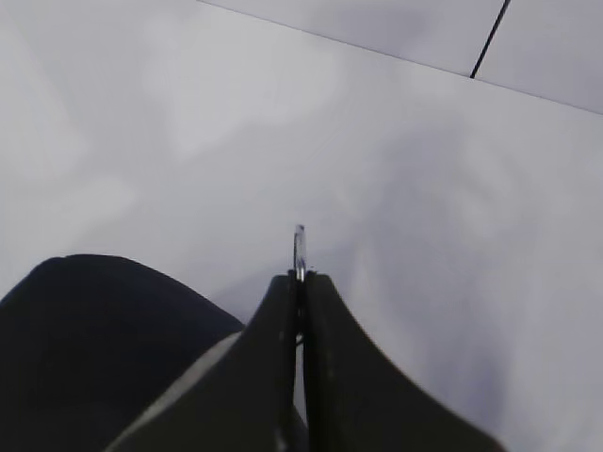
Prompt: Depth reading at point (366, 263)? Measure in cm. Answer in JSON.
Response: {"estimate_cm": 34.4}

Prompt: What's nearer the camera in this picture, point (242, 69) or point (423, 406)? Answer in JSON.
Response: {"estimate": "point (423, 406)"}

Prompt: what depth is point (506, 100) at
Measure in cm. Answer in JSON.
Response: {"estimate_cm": 38.9}

